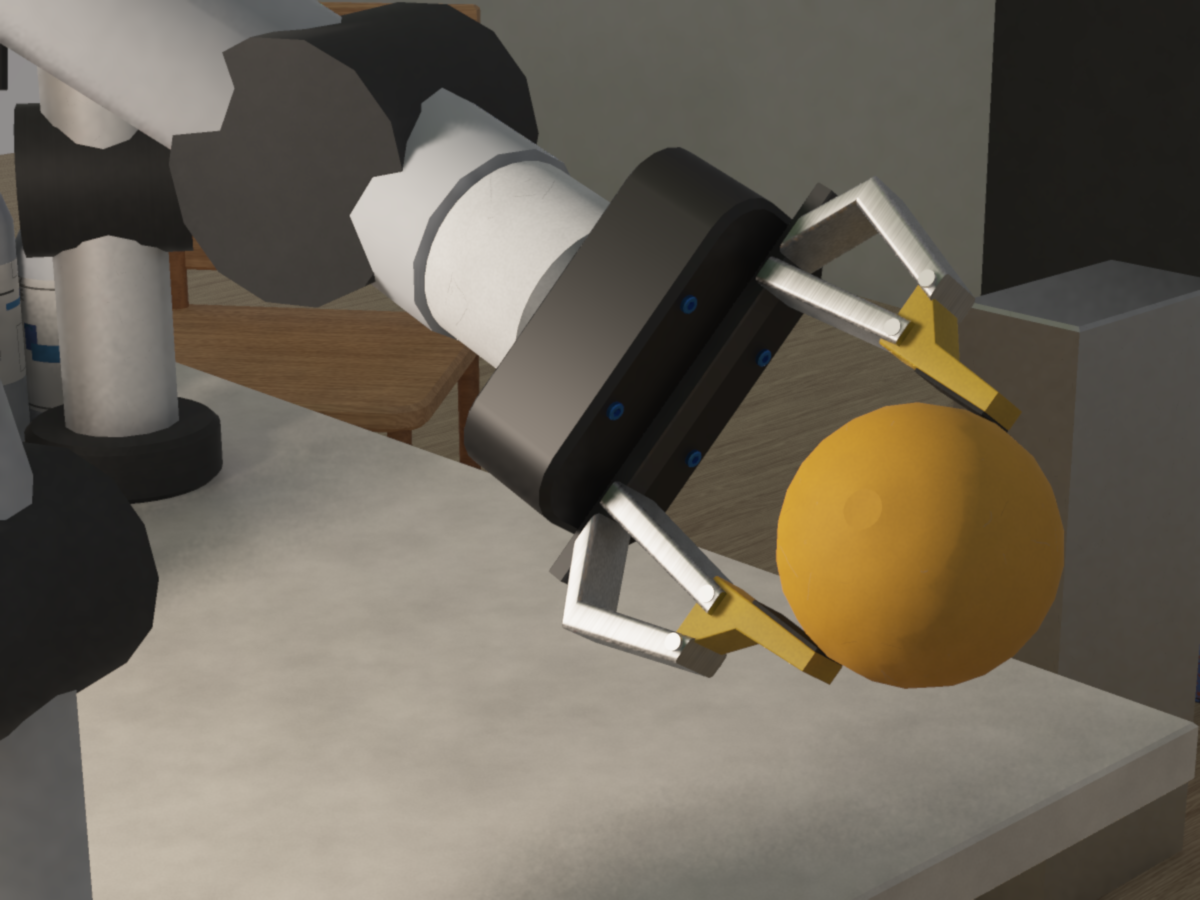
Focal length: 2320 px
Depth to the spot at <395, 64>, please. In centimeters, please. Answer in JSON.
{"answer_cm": 68.0}
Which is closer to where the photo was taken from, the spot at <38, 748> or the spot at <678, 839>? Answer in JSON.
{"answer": "spot at <38, 748>"}
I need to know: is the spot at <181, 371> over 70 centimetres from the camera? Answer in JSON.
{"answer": true}
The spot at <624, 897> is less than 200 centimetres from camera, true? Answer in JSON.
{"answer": true}
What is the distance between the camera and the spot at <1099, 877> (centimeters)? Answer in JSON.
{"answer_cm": 243.1}
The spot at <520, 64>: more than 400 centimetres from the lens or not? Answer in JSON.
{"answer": true}
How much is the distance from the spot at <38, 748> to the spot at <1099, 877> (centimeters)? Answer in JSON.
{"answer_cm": 189.0}
